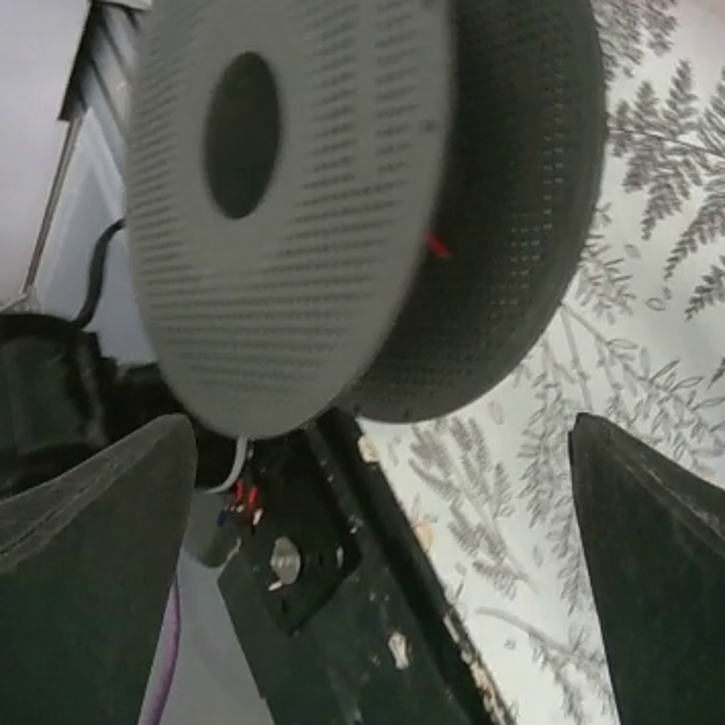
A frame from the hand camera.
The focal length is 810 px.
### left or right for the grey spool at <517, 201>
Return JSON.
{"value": "right"}

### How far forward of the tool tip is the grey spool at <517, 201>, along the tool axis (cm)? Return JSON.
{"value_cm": 11.4}

